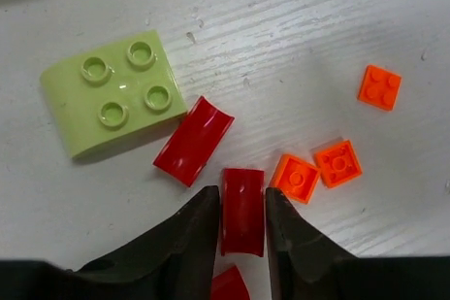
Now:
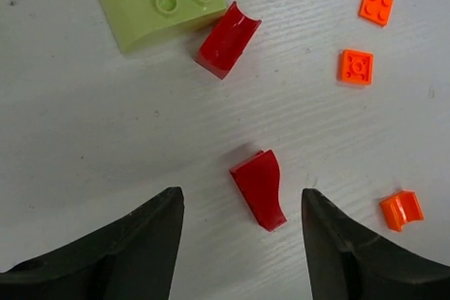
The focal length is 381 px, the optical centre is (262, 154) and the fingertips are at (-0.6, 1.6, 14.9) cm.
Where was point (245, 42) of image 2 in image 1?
[215, 143]
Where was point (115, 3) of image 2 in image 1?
[57, 109]
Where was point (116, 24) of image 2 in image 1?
[61, 131]
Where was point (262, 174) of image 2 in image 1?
out of view
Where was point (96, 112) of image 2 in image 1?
[41, 227]
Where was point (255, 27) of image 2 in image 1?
[228, 125]
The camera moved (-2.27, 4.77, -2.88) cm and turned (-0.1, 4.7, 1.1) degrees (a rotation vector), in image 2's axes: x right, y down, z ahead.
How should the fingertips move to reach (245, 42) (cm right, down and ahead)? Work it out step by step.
In image 1: (215, 143)
Lens distortion: small
Corrected for the turn = (215, 143) rotated by (0.1, -4.7, -1.1) degrees = (183, 143)
Parallax in y = 143 - 42 = 101 px
Pixels from centre = 143 - 154 = -11 px
Depth = (focal length × move down - pixels from centre × move ahead) / parallax = (381 × 4.77 - (-11) × (-2.88)) / 101 = (1817.37 - 31.68) / 101 = 1785.69 / 101 = 17.7 cm
Right of the camera = (x - centre x) × depth / focal length = (245 - 262) × 17.7 / 381 = -0.8 cm
Down from the camera = (y - centre y) × depth / focal length = (42 - 154) × 17.7 / 381 = -5.2 cm
From the fingertips = (right, down, depth) - fingertips = (-0.8, -5.2, 17.7) - (-0.6, 1.6, 14.9) = (-0.2, -6.8, 2.8) cm
Would the fingertips close on that exact spot? no
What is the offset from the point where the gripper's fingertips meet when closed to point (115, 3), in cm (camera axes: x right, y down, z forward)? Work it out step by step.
In image 1: (57, 109)
Lens distortion: small
Corrected for the turn = (57, 109) rotated by (0.1, -4.7, -1.1) degrees = (14, 111)
Parallax in y = 111 - 3 = 108 px
Pixels from centre = 111 - 154 = -43 px
Depth = (focal length × move down - pixels from centre × move ahead) / parallax = (381 × 4.77 - (-43) × (-2.88)) / 108 = (1817.37 - 123.84) / 108 = 1693.53 / 108 = 15.7 cm
Right of the camera = (x - centre x) × depth / focal length = (115 - 262) × 15.7 / 381 = -6.1 cm
Down from the camera = (y - centre y) × depth / focal length = (3 - 154) × 15.7 / 381 = -6.2 cm
From the fingertips = (right, down, depth) - fingertips = (-6.1, -6.2, 15.7) - (-0.6, 1.6, 14.9) = (-5.5, -7.8, 0.8) cm
Would the fingertips close on that exact spot? no
